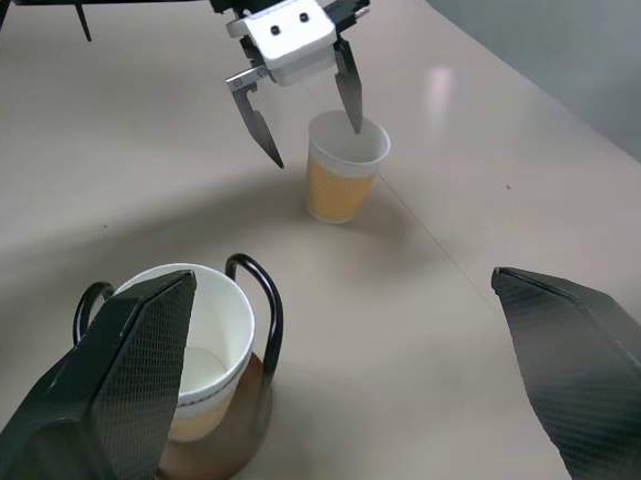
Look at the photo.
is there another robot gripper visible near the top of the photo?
yes, there's another gripper with two pointed metal jaws near the top.
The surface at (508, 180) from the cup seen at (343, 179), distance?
~26.0 centimeters.
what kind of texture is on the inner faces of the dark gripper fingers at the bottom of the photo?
they have a fine, grid-like woven texture.
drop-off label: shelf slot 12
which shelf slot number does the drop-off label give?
the label gives shelf slot 12.
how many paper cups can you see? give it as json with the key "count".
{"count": 2}
